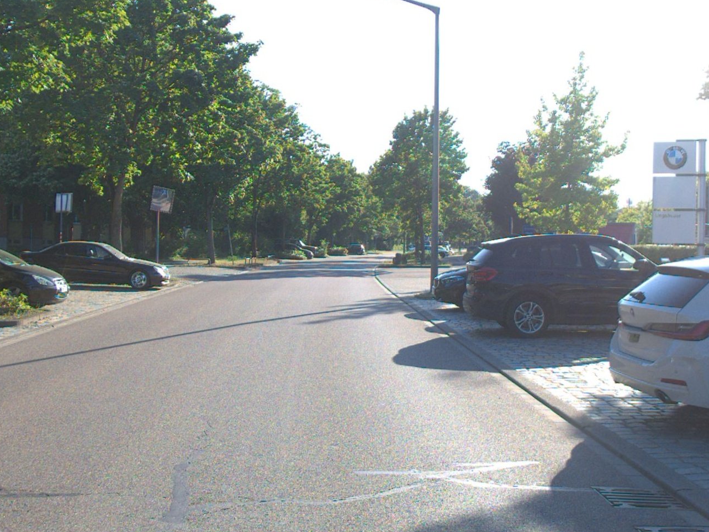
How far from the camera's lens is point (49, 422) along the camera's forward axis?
7916 mm

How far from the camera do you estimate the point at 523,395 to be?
9.38 m

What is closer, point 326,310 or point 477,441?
point 477,441

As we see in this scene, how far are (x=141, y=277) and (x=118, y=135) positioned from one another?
4959 mm

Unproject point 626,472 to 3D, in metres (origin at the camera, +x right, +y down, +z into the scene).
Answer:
(1.90, 1.38, 6.33)

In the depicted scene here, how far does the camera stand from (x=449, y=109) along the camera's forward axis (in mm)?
63344

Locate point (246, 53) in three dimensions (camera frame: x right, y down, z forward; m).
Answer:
(-4.06, -7.58, 33.21)

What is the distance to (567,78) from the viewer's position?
40.9m

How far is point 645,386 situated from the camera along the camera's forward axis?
306 inches

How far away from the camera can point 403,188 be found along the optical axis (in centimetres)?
6172

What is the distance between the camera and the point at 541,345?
1357 cm

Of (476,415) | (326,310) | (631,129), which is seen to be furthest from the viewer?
(631,129)

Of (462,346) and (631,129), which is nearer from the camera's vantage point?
(462,346)

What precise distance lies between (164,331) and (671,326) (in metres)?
10.2

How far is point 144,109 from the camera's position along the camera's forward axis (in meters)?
33.0

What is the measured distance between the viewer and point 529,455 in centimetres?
679

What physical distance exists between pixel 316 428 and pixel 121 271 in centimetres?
2317

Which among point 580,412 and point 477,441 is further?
point 580,412

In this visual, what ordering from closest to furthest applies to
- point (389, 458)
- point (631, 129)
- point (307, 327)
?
point (389, 458) < point (307, 327) < point (631, 129)

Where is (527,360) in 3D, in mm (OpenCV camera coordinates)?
(2281, 1184, 11872)

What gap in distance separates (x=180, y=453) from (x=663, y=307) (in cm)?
410

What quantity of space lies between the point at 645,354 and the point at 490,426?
1505mm

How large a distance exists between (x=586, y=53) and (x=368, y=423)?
36073 mm
